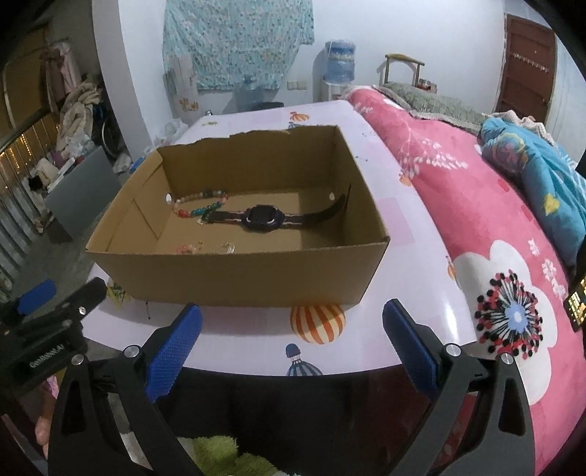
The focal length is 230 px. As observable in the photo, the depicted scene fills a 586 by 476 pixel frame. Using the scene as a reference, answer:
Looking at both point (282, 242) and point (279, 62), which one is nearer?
point (282, 242)

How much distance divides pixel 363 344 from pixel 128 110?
1.977 m

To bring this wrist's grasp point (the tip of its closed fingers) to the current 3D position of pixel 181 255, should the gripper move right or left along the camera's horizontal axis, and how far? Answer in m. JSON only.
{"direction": "left", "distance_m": 0.087}

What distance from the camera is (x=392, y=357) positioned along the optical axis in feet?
0.647

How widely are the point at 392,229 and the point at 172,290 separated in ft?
0.941

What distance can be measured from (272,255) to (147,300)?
0.676ft

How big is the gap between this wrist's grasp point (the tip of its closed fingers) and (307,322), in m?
0.116

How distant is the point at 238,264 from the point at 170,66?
2.191 metres

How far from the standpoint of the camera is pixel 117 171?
1433 mm

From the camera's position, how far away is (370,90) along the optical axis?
67.5 cm

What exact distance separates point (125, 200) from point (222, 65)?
77.30 inches

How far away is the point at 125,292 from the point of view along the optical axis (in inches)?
10.22

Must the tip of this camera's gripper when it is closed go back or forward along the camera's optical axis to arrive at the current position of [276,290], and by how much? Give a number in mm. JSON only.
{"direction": "forward", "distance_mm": 79}

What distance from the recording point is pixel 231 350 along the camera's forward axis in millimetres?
216

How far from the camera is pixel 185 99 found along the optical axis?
4.966ft

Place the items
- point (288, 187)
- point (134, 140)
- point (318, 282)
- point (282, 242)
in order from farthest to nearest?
point (134, 140) → point (288, 187) → point (282, 242) → point (318, 282)

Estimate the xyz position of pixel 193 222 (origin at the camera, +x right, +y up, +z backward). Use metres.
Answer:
(-0.157, 0.032, -0.340)

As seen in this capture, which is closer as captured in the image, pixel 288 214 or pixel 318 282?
pixel 318 282

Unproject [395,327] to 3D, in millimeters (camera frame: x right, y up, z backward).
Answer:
(48, -39, -91)

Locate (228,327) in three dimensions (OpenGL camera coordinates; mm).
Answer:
(-69, -96, -233)

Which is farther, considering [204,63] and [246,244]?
[204,63]

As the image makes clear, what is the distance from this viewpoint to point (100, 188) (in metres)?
1.098

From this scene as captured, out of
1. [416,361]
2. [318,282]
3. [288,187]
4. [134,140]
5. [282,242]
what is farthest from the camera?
[134,140]

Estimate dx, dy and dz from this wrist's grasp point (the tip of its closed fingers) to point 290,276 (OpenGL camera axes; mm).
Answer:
(-1, 8, -58)

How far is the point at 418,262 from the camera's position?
25.1 centimetres

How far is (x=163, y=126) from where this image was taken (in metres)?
1.529

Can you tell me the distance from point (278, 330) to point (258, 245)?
0.394 ft
